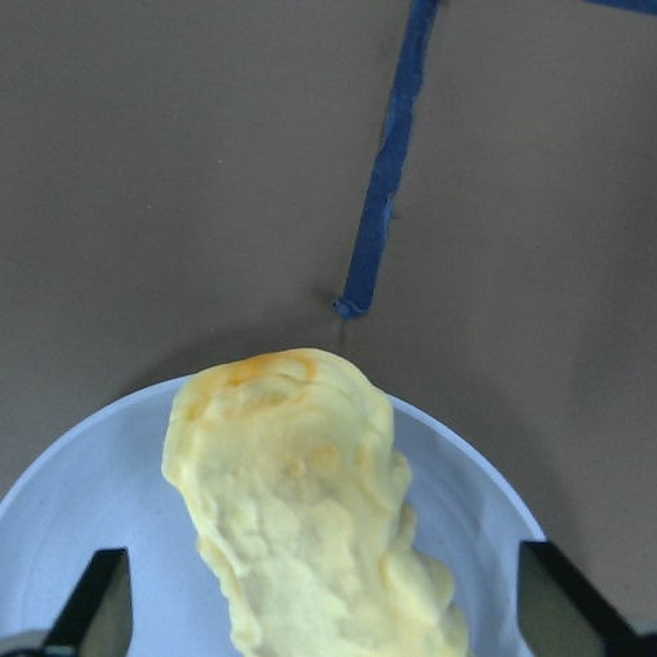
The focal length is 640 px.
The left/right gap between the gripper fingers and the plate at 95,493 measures 0.07 meters to the left.
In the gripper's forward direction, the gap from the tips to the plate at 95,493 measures 0.06 meters.
